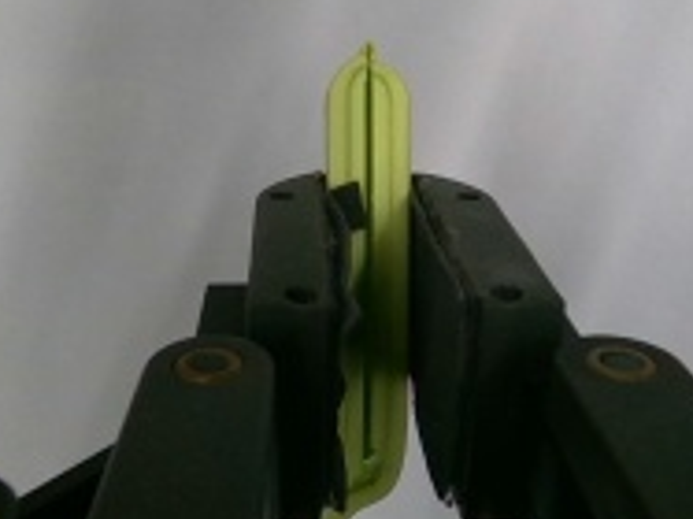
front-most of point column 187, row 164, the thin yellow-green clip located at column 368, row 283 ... The thin yellow-green clip located at column 368, row 283
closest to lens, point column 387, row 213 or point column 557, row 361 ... Point column 557, row 361
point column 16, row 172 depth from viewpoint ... 16.4 cm
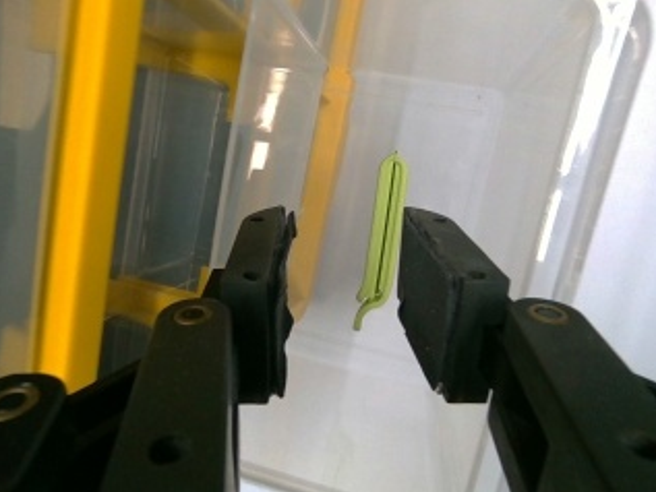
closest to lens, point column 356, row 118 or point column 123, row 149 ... Point column 123, row 149
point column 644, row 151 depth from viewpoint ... 25.7 cm
